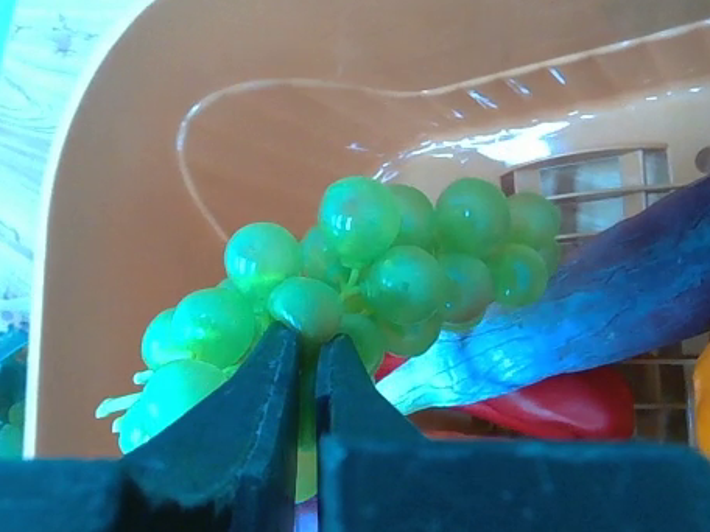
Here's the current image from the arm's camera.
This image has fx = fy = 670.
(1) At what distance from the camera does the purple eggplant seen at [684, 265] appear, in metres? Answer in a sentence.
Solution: The estimated depth of the purple eggplant seen at [684, 265] from the camera is 0.198 metres.
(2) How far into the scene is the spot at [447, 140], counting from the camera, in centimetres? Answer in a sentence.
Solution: From the viewpoint of this photo, the spot at [447, 140] is 29.7 centimetres away.
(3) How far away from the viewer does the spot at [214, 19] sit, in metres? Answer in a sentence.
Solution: In camera coordinates, the spot at [214, 19] has a depth of 0.208 metres.
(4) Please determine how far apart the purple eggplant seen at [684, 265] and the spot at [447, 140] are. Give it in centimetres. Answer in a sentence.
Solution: The 3D distance between the purple eggplant seen at [684, 265] and the spot at [447, 140] comes to 12.7 centimetres.
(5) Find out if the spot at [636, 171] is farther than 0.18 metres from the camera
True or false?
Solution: true
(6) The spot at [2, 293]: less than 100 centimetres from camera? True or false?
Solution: true
